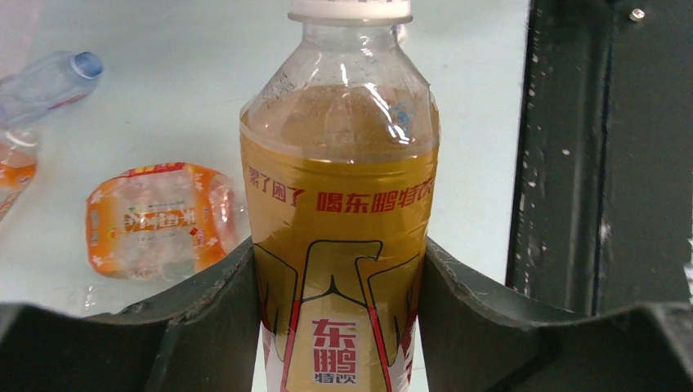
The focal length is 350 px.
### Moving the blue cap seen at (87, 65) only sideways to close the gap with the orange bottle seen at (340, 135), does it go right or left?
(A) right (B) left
A

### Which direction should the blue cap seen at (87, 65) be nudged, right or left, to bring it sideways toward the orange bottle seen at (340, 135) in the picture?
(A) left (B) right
B

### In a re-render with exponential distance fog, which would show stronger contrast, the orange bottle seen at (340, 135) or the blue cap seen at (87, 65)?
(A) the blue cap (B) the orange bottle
B

